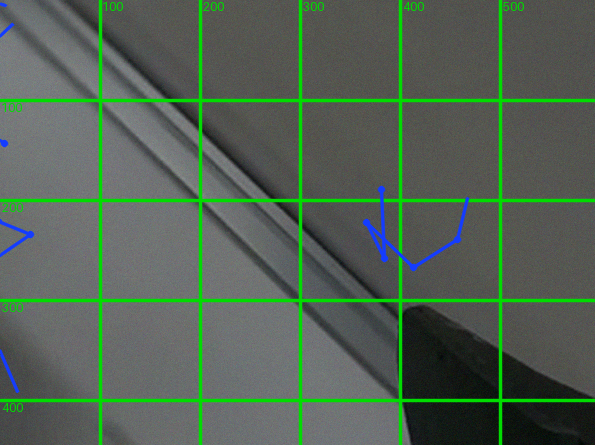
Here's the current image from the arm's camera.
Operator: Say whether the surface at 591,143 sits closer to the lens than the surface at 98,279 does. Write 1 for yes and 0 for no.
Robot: 1
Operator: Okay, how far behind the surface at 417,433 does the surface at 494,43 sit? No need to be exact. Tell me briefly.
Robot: The surface at 494,43 is farther by 24 cm.
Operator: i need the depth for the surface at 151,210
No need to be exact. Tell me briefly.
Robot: 52 cm or so.
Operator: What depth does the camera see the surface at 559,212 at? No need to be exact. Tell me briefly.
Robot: 41 cm.
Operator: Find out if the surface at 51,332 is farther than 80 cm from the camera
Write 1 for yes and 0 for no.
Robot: 0
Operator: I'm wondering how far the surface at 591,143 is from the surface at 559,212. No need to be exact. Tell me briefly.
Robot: Around 5 cm.
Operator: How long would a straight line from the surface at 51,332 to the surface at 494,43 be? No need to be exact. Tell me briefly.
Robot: Looks like 29 cm.
